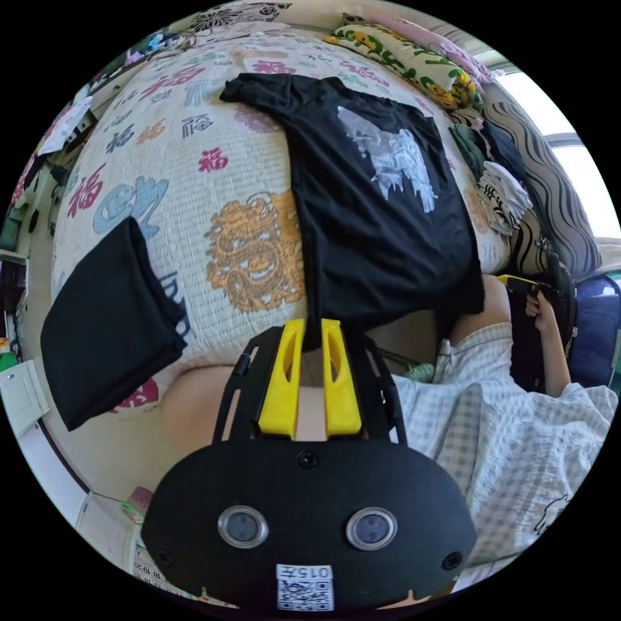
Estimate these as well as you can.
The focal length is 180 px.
Report the depth value at the surface at 205,181.
=> Approximately 9.2 inches.
What's the camera's distance to the surface at 244,459?
=> Approximately 1.8 inches.
Estimate how far from the lens the surface at 200,310 is.
=> Approximately 9.4 inches.
